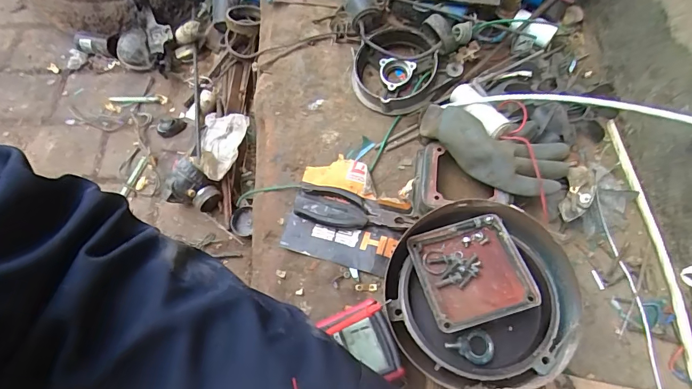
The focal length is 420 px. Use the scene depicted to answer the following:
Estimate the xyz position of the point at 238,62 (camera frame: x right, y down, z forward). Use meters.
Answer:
(-0.224, -0.273, 0.867)

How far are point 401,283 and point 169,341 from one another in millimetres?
307

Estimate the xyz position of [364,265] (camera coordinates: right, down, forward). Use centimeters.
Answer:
(2.5, 9.2, 54.3)

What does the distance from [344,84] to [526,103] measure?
0.272 meters

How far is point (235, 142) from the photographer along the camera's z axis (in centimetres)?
78.1

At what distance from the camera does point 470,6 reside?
60.2 centimetres

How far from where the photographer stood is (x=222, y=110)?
82.1cm

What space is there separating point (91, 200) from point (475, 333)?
15.07 inches

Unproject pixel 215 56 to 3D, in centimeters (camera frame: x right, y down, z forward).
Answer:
(-28.9, -30.5, 92.8)

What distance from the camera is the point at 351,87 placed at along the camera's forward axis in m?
0.653

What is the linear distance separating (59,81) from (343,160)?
2.405ft

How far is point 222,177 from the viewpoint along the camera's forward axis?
747 mm

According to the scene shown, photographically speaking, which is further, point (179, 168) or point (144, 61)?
point (144, 61)

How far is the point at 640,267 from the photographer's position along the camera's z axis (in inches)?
20.23

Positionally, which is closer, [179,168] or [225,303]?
[225,303]

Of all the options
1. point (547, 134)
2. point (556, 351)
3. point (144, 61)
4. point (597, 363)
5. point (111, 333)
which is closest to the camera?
point (111, 333)

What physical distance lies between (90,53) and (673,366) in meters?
1.168

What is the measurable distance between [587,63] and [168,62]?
81.6 centimetres

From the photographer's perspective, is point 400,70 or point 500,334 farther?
point 400,70

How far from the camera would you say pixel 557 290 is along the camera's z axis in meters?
0.464

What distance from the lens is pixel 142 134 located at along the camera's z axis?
2.772ft

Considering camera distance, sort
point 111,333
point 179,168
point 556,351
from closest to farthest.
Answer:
point 111,333 → point 556,351 → point 179,168

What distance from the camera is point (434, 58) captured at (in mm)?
606
